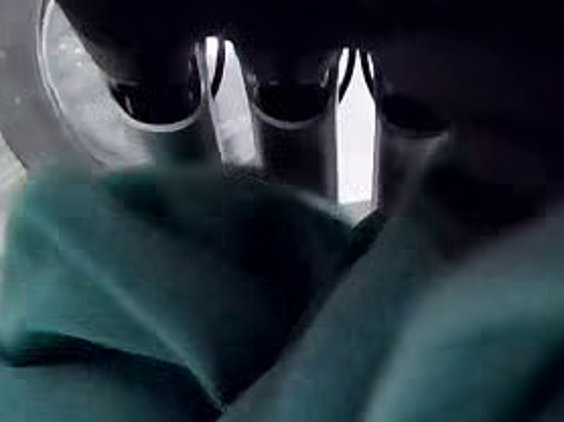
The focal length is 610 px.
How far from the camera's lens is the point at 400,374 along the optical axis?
0.07 m

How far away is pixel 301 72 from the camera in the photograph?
0.10 metres

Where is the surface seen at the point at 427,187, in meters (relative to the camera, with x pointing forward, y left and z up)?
(0.074, -0.017, 0.003)

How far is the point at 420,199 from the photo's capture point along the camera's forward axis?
0.242 feet

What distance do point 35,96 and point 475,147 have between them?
2.812 feet

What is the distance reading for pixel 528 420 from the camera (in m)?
0.06

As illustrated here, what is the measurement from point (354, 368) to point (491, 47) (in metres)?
0.04

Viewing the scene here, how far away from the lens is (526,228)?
6.3 centimetres

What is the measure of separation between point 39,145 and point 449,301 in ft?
2.91

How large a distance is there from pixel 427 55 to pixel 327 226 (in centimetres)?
2.7

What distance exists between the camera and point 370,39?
78 millimetres

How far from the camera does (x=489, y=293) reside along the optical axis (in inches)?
2.34

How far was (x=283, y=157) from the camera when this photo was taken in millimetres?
134

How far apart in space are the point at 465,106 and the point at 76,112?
83.8cm

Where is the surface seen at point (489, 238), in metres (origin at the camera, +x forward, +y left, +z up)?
(0.066, -0.023, -0.003)

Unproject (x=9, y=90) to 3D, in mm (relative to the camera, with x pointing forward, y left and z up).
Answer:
(878, 313, 133)

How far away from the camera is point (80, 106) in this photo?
86.2 cm
